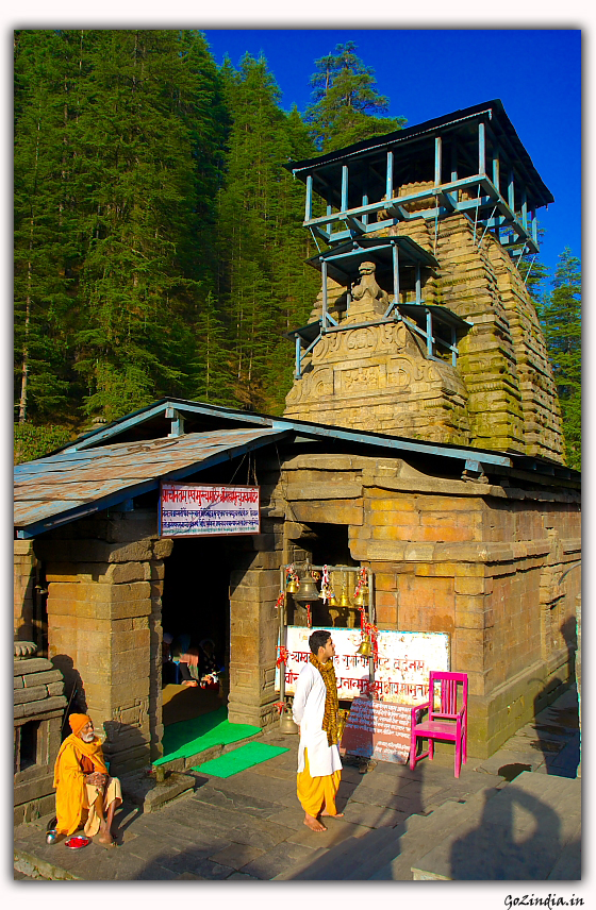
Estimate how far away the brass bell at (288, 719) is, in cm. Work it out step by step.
Endpoints: (287, 706), (287, 734)
True span ≈ 38.9 cm
Span in pixels = 734 − 706 = 28 px
Focal length ≈ 640 px
Distance from the camera = focal length × true span ÷ span in pixels = 640 × 38.9 ÷ 28 = 889.1 cm
